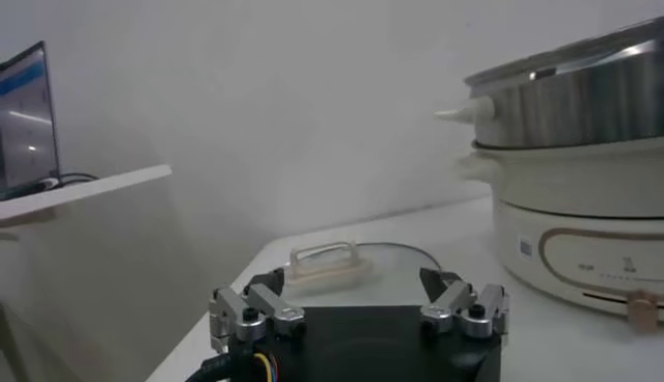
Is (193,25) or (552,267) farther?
(193,25)

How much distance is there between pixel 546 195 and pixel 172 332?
0.918 m

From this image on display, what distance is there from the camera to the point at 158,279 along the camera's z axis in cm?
85.1

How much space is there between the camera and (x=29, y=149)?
2.138 ft

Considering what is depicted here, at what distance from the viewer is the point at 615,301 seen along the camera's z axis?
0.864 ft

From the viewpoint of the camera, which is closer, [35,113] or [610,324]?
[610,324]

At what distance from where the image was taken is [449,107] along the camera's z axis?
2.160 ft

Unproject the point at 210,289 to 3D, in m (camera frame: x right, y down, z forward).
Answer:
(-0.307, 0.232, 0.833)

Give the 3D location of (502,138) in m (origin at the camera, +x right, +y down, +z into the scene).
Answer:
(0.158, -0.053, 0.321)

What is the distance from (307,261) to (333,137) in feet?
0.936

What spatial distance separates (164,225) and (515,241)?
2.481 feet

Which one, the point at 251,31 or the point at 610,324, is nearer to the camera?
the point at 610,324

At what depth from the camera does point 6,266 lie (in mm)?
917

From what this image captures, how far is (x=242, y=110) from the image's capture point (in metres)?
0.721

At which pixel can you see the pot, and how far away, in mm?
(581,239), 273 mm

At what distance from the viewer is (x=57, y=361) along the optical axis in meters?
0.966

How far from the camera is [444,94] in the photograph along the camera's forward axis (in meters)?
0.656

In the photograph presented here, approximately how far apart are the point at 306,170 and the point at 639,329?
57.7 centimetres
